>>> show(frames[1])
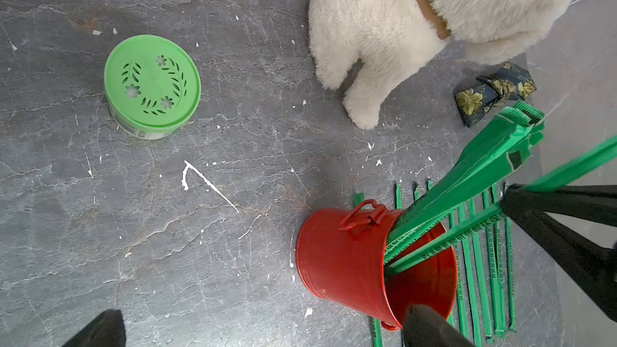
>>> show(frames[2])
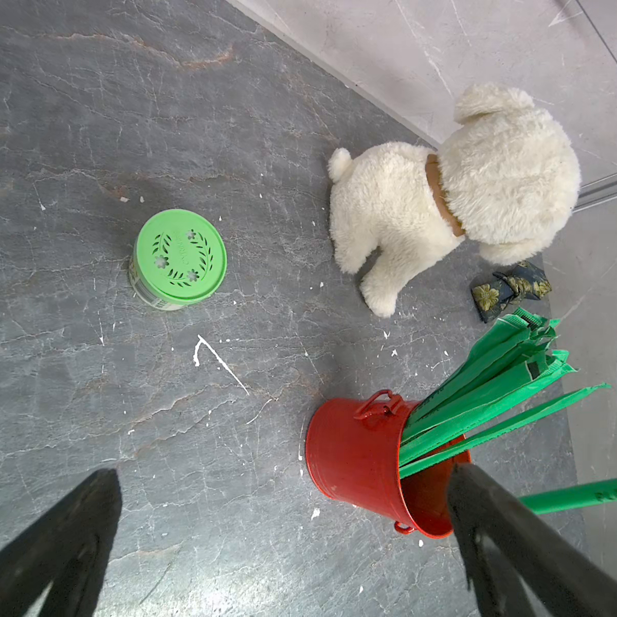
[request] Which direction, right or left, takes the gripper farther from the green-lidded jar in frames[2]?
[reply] right
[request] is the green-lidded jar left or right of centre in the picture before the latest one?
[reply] left
